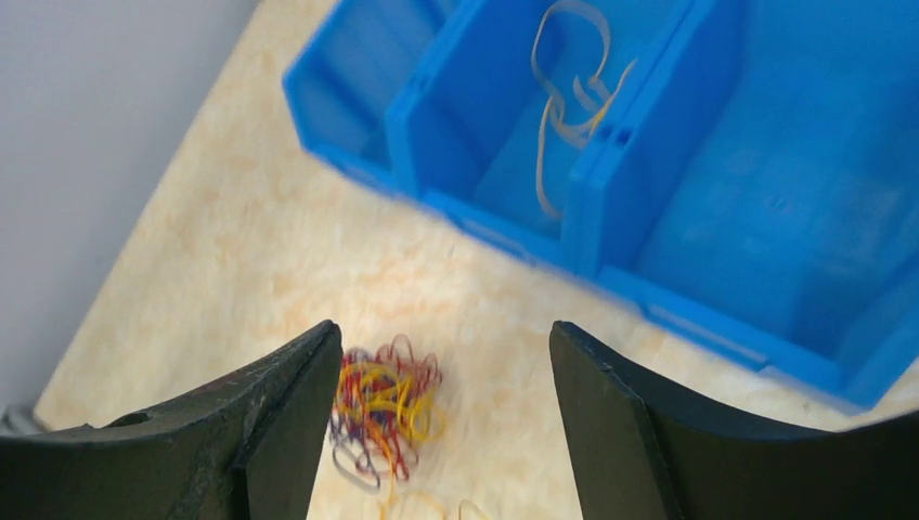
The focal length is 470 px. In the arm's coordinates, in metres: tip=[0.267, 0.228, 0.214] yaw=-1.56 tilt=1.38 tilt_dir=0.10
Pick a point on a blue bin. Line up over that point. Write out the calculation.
Blue bin: pixel (751, 232)
Going straight down, the gripper lands at: (579, 424)
Gap right in the image ≈ 0.128 m
Gap up in the image ≈ 0.110 m
Image right, in the arm's axes = (cos(yaw), sin(yaw)) = (cos(-1.56), sin(-1.56)) = (0.011, -1.000)
Image up, in the arm's axes = (-sin(yaw), cos(yaw)) = (1.000, 0.011)
Move = gap right * image right + gap up * image up = 0.128 * (0.011, -1.000) + 0.110 * (1.000, 0.011) = (0.111, -0.127) m
New position = tip + move = (0.267, 0.228) + (0.111, -0.127) = (0.378, 0.101) m
Distance to move = sqrt(0.111^2 + (-0.127)^2) = 0.169 m
Lined up before moving (within 0.02 m)? 0.169 >= 0.02, so no
